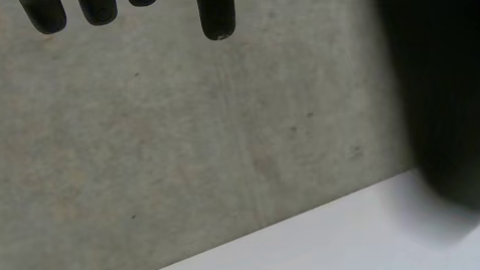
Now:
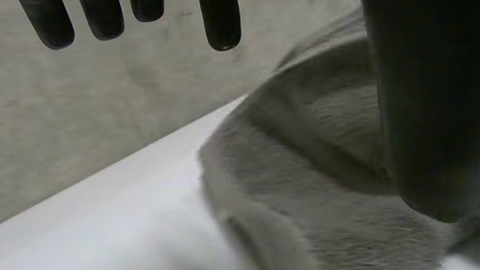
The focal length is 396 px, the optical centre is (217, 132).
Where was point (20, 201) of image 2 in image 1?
[151, 262]
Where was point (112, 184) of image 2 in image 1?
[230, 269]
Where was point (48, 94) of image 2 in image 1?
[187, 176]
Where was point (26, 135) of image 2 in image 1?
[165, 209]
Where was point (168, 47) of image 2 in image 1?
[293, 143]
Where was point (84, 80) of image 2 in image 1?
[217, 166]
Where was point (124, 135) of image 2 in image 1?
[242, 216]
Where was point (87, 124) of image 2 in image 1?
[213, 204]
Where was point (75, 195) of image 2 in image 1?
out of view
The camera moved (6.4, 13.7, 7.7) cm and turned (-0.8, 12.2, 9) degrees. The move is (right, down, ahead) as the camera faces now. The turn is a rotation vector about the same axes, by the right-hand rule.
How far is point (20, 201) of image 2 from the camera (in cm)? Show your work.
Same point in image 1: (151, 262)
Lens distortion: small
Corrected for the turn = (151, 262) rotated by (0.8, -12.2, -9) degrees = (83, 279)
Shift in y = 279 - 201 = 78 px
Pixels from centre = 279 - 132 = 147 px
Depth = (focal length × move down - pixels from centre × move ahead) / shift = (396 × 13.7 - 147 × 7.7) / 78 = (5425.2 - 1131.9) / 78 = 4293.3 / 78 = 55.0 cm
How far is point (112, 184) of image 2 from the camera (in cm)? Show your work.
Same point in image 1: (230, 269)
Lens distortion: small
Corrected for the turn = (230, 269) rotated by (0.8, -12.2, -9) degrees = (167, 267)
Shift in y = 267 - 184 = 83 px
Pixels from centre = 267 - 132 = 135 px
Depth = (focal length × move down - pixels from centre × move ahead) / shift = (396 × 13.7 - 135 × 7.7) / 83 = (5425.2 - 1039.5) / 83 = 4385.7 / 83 = 52.8 cm
